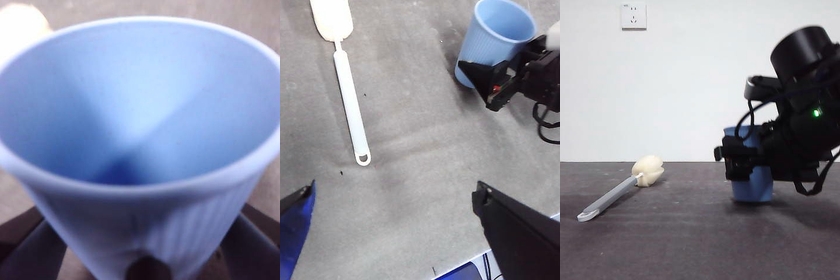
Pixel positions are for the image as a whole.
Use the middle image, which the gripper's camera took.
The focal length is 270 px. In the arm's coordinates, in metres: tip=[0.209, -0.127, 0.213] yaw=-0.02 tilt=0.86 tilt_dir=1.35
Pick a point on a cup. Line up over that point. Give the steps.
Cup: pixel (494, 36)
Spot straight below the gripper: (355, 242)
Offset right in the picture ≈ 0.145 m
Offset up in the picture ≈ 0.230 m
Picture right, in the arm's axes = (cos(yaw), sin(yaw)) = (cos(-0.02), sin(-0.02)) = (1.000, -0.020)
Picture up, in the arm's axes = (-sin(yaw), cos(yaw)) = (0.020, 1.000)
Move = offset right * picture right + offset up * picture up = 0.145 * (1.000, -0.020) + 0.230 * (0.020, 1.000) = (0.150, 0.227) m
Goal = tip + move = (0.209, -0.127) + (0.150, 0.227) = (0.359, 0.100) m
Distance to move = sqrt(0.150^2 + 0.227^2) = 0.272 m
Already lined up (within 0.02 m)? 0.272 >= 0.02, so no
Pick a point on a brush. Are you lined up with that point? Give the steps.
Brush: pixel (349, 99)
Spot straight below the gripper: (355, 242)
Offset right in the picture ≈ -0.023 m
Offset up in the picture ≈ 0.176 m
Picture right, in the arm's axes = (cos(yaw), sin(yaw)) = (cos(-0.02), sin(-0.02)) = (1.000, -0.020)
Picture up, in the arm's axes = (-sin(yaw), cos(yaw)) = (0.020, 1.000)
Move = offset right * picture right + offset up * picture up = -0.023 * (1.000, -0.020) + 0.176 * (0.020, 1.000) = (-0.019, 0.176) m
Goal = tip + move = (0.209, -0.127) + (-0.019, 0.176) = (0.190, 0.049) m
Distance to move = sqrt((-0.019)^2 + 0.176^2) = 0.177 m
Lined up (within 0.02 m)? 0.177 >= 0.02, so no
